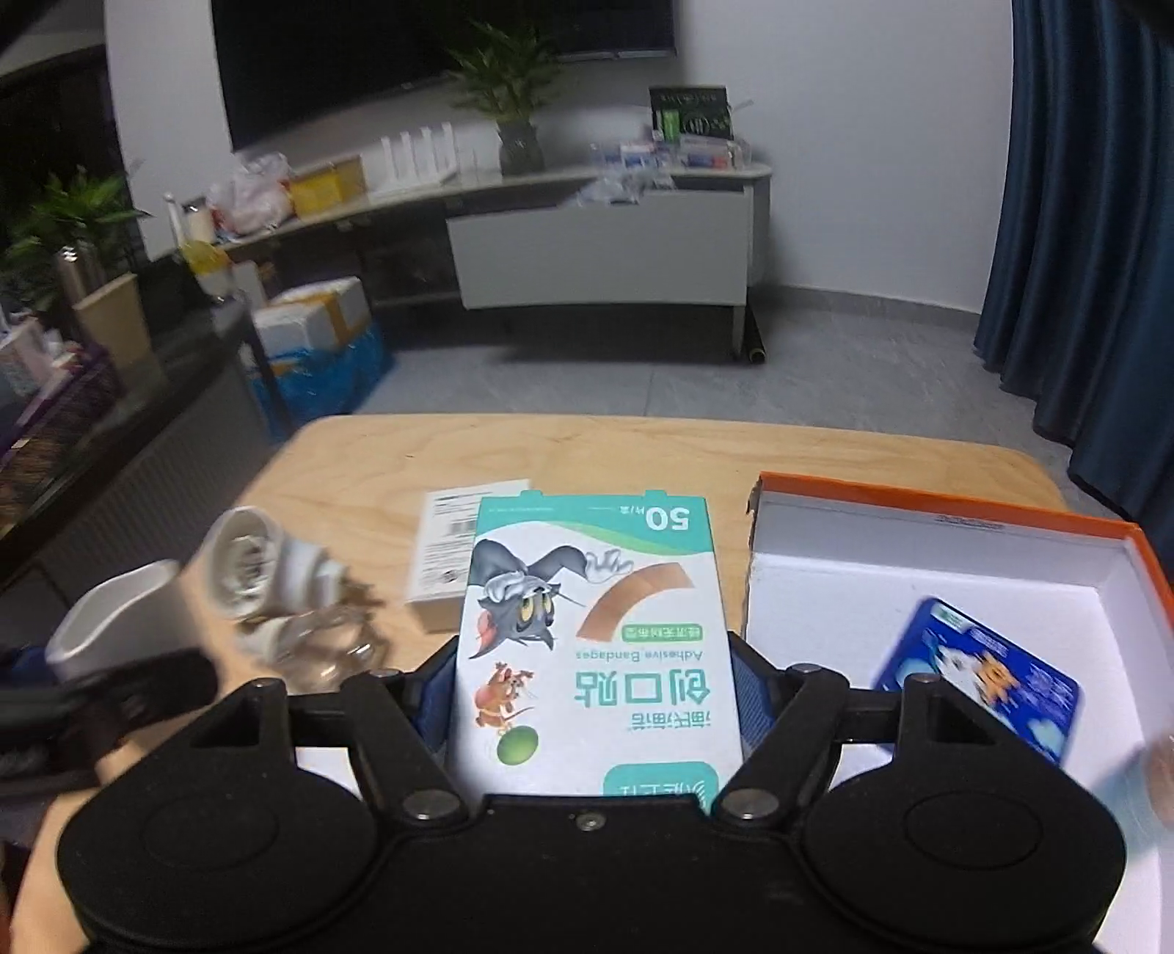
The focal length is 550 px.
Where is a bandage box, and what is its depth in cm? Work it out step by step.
Location: (591, 624)
Edge pixels: (458, 643), (728, 652)
Span in the image = sqrt((728 - 458)**2 + (652 - 643)**2) = 270 px
Actual span ~ 6.0 cm
Distance = focal length * actual span / span in the image = 550 * 6.0 / 270 = 12.2 cm
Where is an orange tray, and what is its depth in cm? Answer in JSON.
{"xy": [947, 518], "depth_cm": 21.5}
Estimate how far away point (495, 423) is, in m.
0.37
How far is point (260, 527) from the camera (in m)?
0.22
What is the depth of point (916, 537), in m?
0.23
